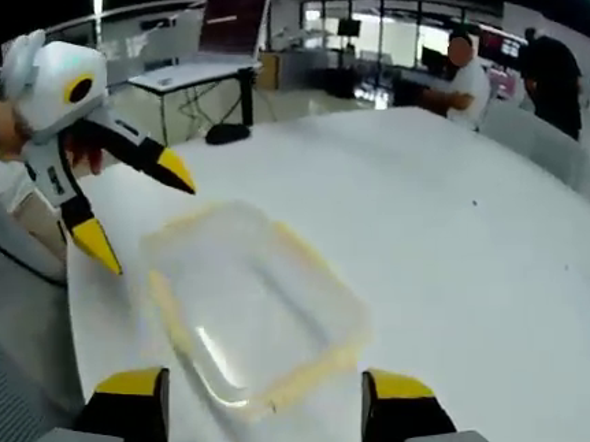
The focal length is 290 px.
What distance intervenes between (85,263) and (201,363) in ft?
0.674

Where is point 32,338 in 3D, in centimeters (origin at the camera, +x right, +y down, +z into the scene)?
(-23.3, 10.2, 16.3)

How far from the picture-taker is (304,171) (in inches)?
18.73

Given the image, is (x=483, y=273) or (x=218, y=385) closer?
(x=218, y=385)

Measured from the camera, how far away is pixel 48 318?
20.2cm

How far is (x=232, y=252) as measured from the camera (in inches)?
12.16

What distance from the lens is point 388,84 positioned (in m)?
4.506

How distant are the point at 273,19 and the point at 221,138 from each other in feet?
18.958

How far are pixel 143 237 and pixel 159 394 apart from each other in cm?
28.9

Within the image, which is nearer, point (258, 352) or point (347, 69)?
point (258, 352)

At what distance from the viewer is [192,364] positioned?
0.652ft

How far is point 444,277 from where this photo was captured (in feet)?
0.959

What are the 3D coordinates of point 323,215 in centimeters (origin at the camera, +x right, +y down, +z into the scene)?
(3.7, -0.7, 37.3)

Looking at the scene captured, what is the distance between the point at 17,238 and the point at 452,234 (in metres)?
0.532

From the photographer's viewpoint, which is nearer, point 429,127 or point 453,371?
point 453,371

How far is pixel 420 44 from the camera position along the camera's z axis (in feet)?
13.910

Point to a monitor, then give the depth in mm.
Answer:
(236, 15), 634 mm

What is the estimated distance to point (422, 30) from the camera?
13.542 ft
